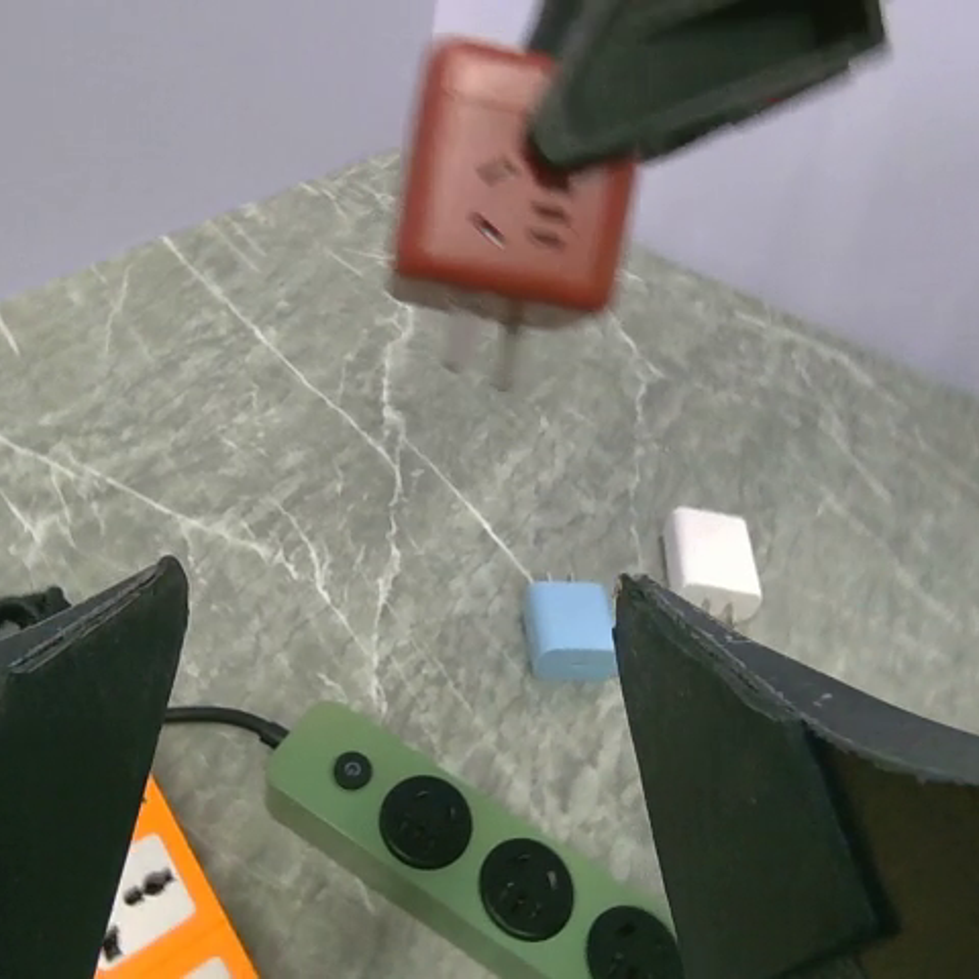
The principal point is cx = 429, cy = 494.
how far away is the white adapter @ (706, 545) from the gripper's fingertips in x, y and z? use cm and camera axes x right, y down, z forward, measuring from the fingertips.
[16.1, 1.1, 29.7]
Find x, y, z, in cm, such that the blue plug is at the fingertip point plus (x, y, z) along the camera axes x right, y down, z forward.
[7.3, 4.1, 24.7]
